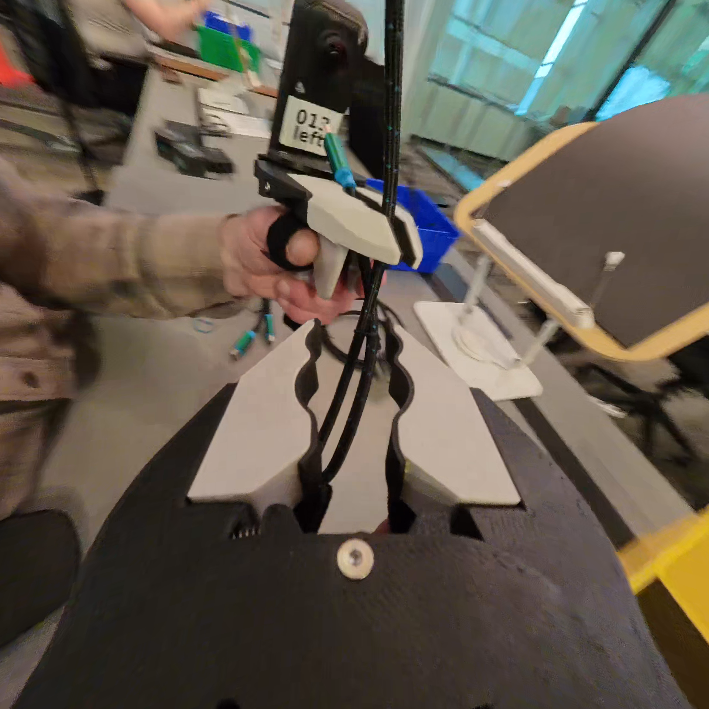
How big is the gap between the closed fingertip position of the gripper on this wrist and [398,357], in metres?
0.051

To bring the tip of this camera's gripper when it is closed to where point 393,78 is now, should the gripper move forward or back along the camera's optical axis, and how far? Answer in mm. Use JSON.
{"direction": "back", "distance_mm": 40}

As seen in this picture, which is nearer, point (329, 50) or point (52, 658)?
point (52, 658)

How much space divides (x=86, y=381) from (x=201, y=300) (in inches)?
6.17

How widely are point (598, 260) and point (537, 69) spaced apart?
6.685 metres

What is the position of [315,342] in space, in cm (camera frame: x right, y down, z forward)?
(-1.6, -0.5, 12.0)

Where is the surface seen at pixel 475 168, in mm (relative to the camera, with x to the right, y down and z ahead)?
(1902, -2915, 4663)

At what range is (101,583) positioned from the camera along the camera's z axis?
1.95 inches

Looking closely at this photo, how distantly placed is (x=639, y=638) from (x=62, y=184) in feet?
8.495

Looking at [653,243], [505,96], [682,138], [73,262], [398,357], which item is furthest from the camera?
[505,96]

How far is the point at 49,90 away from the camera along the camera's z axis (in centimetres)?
144.6

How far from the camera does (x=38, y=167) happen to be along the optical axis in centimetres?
174.2

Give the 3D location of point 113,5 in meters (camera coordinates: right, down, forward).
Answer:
(-1.136, -1.644, 1.400)

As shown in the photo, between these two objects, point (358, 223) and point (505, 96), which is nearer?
point (358, 223)

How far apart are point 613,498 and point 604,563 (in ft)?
1.607

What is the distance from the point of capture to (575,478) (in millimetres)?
407

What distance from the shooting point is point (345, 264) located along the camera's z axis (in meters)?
0.200

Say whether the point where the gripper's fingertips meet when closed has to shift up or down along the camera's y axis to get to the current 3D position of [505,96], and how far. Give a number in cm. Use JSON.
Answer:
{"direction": "up", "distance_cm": 420.7}

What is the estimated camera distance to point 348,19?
0.167m

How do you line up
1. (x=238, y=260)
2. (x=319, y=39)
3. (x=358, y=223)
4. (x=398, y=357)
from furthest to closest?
(x=238, y=260) → (x=319, y=39) → (x=358, y=223) → (x=398, y=357)

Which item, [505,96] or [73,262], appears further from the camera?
[505,96]

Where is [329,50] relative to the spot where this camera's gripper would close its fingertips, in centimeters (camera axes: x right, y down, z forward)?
(-1.5, -16.5, 2.4)

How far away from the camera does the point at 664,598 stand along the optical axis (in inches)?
9.78

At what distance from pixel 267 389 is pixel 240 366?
0.308 metres

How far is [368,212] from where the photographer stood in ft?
0.463

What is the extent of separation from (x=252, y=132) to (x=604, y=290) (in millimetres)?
1274

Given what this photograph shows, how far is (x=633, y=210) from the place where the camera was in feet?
1.212
